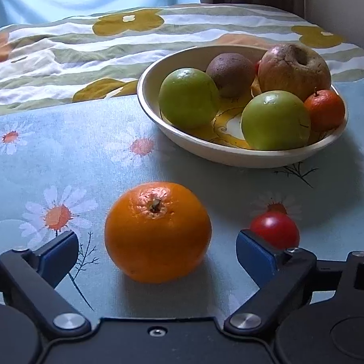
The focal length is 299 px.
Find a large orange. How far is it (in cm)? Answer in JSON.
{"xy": [158, 230], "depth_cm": 15.0}
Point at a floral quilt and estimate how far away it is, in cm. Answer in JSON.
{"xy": [2, 62], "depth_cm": 94.3}
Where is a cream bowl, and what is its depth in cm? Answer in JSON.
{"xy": [242, 154], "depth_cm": 19.9}
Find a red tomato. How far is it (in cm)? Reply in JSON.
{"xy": [275, 229], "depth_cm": 16.7}
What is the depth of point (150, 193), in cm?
16.3
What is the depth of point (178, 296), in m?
0.17
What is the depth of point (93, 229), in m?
0.21
